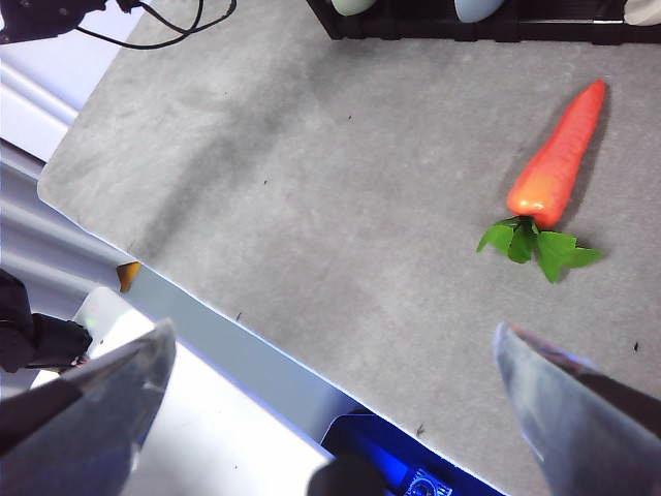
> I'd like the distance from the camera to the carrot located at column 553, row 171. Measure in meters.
0.355 metres
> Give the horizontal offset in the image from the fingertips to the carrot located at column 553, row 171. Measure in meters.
Right 0.163 metres
